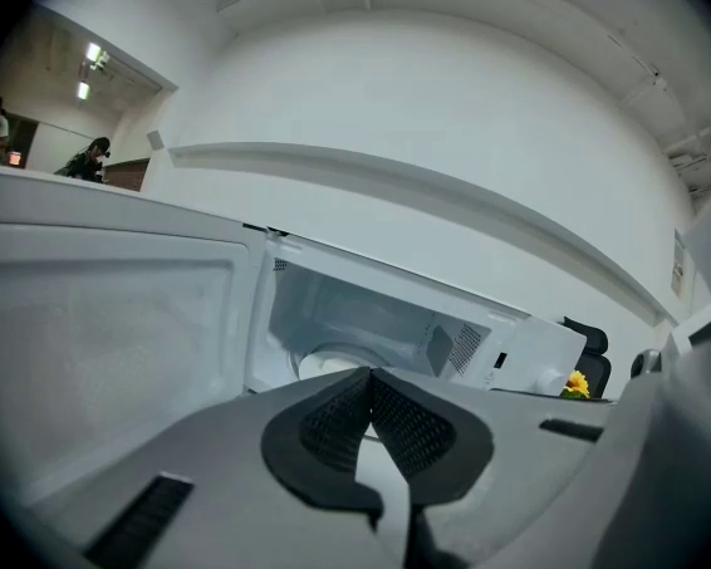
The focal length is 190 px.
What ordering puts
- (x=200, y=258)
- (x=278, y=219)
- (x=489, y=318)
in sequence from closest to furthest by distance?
(x=200, y=258), (x=489, y=318), (x=278, y=219)

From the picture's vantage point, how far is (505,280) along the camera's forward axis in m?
0.822

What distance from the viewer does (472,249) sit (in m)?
0.851

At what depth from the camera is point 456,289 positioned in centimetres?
19.2

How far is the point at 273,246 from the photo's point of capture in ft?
0.718

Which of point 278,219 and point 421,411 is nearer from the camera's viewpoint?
point 421,411

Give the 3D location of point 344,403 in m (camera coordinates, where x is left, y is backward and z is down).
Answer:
(0.006, -0.085, 0.058)

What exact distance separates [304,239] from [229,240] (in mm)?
80

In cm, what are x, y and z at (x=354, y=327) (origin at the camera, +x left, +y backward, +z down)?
(0.2, -50.2, 11.5)

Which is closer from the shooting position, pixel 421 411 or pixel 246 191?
pixel 421 411

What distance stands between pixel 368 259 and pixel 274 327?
0.765 feet

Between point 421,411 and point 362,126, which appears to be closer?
point 421,411

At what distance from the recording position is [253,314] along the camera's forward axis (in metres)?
0.228

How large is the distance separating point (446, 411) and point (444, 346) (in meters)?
0.288

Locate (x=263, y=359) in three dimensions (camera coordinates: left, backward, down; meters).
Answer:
(0.141, -0.266, 0.114)

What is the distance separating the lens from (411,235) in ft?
3.042

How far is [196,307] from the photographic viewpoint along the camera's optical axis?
15.4cm

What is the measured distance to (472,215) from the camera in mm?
835

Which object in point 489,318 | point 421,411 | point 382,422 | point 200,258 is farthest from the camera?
point 489,318

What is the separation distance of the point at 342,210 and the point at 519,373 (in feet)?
3.341

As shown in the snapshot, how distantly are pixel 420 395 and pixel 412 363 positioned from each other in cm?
39.5

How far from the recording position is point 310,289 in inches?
17.79

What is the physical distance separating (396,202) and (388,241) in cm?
21.2
